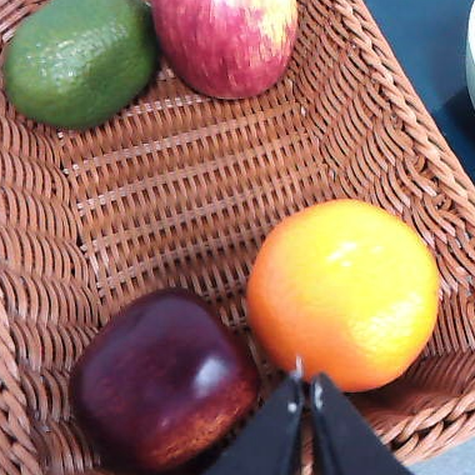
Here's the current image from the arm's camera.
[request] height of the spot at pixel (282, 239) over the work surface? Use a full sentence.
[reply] Relative to the work surface, the height of the spot at pixel (282, 239) is 65 mm.
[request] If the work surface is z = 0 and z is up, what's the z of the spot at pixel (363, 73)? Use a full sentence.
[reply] Measured up from the work surface, the spot at pixel (363, 73) is at 53 mm.
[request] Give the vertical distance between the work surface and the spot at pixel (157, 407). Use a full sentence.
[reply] Measured up from the work surface, the spot at pixel (157, 407) is at 68 mm.
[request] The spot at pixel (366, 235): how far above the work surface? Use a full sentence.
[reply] The spot at pixel (366, 235) is 72 mm above the work surface.
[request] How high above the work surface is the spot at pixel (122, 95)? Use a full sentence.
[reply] Measured up from the work surface, the spot at pixel (122, 95) is at 34 mm.
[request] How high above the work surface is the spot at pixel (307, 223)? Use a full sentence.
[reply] The spot at pixel (307, 223) is 68 mm above the work surface.
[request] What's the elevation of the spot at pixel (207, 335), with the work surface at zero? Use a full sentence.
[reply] The spot at pixel (207, 335) is 68 mm above the work surface.
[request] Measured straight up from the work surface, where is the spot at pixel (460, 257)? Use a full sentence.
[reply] Measured up from the work surface, the spot at pixel (460, 257) is at 53 mm.
